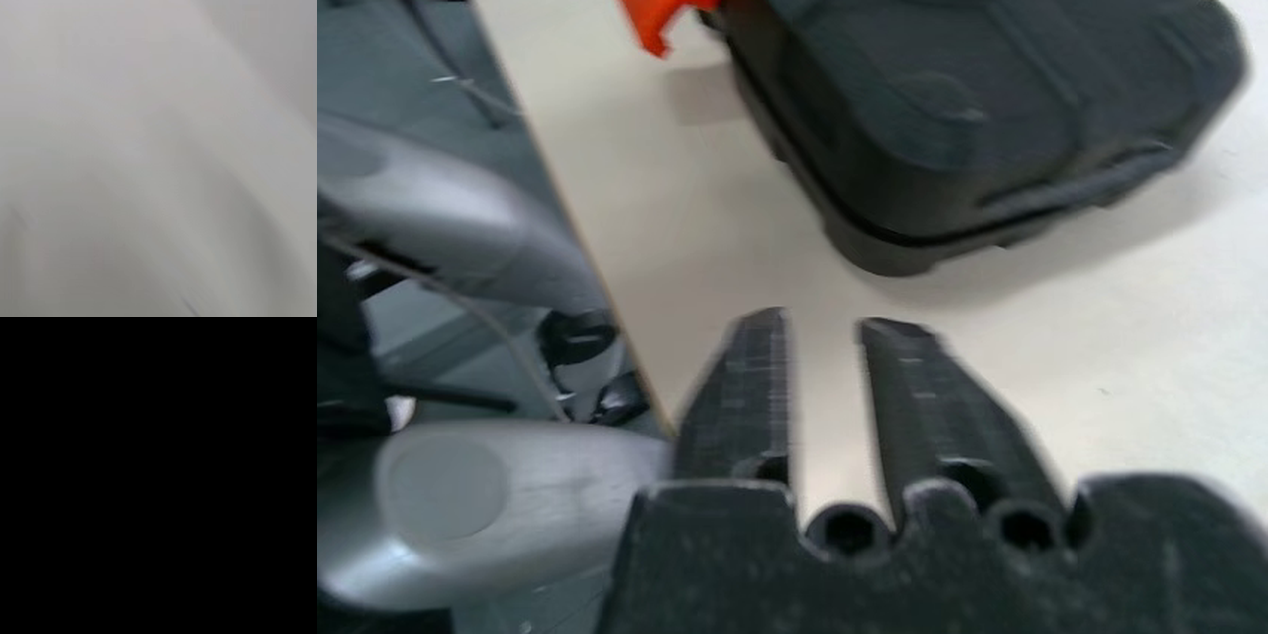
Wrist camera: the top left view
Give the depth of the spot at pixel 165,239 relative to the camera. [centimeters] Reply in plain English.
That's 14 centimetres.
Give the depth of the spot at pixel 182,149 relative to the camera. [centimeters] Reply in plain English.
That's 16 centimetres.
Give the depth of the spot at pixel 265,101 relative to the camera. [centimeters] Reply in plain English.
That's 17 centimetres.
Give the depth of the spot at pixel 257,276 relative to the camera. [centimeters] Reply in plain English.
That's 14 centimetres.
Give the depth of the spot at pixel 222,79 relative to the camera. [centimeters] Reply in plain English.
That's 18 centimetres.
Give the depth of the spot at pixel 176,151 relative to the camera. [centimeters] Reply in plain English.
That's 16 centimetres.
